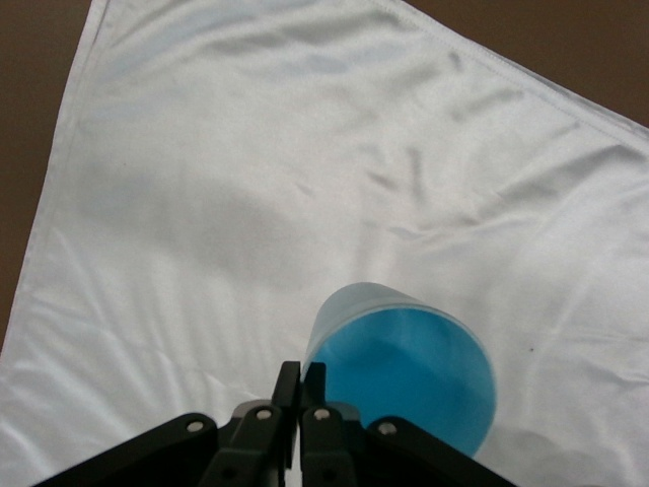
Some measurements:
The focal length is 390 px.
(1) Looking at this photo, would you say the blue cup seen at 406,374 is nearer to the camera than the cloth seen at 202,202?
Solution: Yes
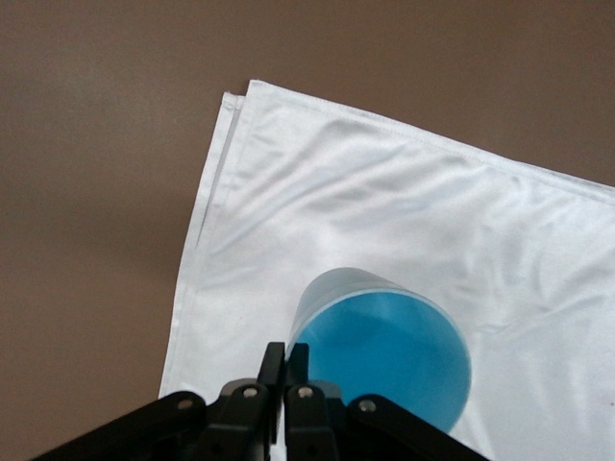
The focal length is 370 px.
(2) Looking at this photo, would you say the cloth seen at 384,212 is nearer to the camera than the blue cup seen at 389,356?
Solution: No
